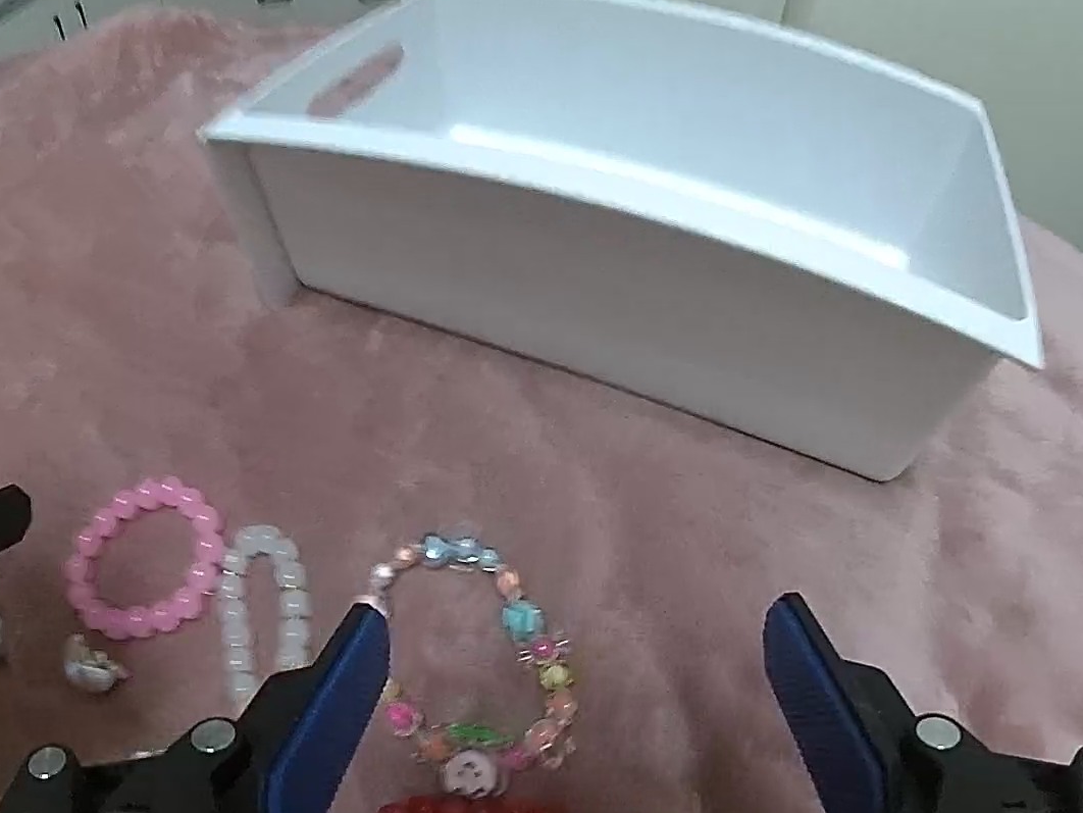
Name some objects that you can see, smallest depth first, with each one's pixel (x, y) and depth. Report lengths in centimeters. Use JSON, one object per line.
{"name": "colorful bead bracelet", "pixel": [473, 760], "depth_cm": 16.7}
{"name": "small white earring", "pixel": [89, 670], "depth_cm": 16.9}
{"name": "white bead bracelet", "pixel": [293, 638], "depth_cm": 18.7}
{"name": "pink bead bracelet", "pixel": [188, 603], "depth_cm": 19.3}

